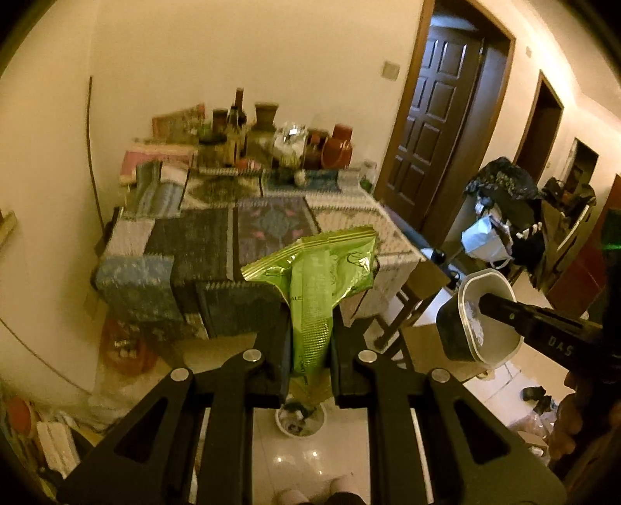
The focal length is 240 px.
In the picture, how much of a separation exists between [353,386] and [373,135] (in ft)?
3.764

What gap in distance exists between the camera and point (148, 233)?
432 millimetres

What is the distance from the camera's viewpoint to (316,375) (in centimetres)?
9.1

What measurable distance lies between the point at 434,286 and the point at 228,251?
770 millimetres

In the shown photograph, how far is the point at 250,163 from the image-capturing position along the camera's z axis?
2.186 ft

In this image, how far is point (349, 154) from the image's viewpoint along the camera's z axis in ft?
2.370

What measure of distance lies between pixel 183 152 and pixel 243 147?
0.190m

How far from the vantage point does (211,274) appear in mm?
396

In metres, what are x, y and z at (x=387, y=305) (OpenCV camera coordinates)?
(0.215, 0.156, 0.630)

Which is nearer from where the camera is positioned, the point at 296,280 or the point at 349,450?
the point at 296,280

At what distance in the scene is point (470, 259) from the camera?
1.373 m

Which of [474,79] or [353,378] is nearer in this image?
[353,378]

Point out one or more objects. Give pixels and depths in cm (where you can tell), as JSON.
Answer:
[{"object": "green foil snack wrapper", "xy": [321, 272], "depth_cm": 10.8}, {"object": "small round white bin", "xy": [300, 421], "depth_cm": 69.4}, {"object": "tiled floor", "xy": [306, 466]}]

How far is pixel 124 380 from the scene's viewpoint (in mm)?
640

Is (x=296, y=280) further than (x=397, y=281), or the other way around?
(x=397, y=281)

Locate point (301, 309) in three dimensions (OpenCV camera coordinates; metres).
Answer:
(-0.004, 0.025, 0.099)

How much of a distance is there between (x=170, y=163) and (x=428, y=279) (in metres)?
0.976

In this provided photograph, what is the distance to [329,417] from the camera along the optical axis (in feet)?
2.570
